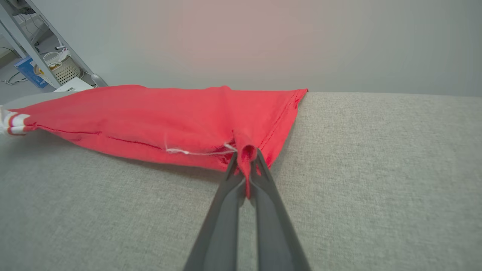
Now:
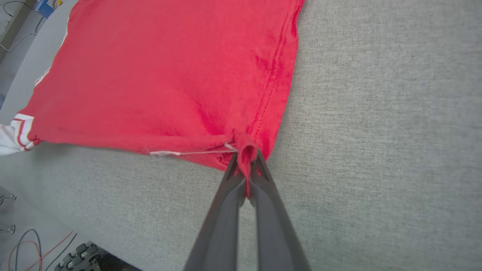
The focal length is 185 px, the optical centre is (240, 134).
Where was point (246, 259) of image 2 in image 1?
out of view
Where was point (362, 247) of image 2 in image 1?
out of view
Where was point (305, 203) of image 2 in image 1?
out of view
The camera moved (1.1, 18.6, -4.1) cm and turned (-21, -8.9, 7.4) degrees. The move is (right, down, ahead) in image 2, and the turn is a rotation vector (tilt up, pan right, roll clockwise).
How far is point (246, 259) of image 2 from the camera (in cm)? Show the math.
Match in image 1: out of view, so can't triangulate
Estimated depth ≈ 12.9 cm
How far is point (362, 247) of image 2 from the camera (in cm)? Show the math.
Match in image 1: out of view, so can't triangulate
Estimated depth ≈ 10.7 cm
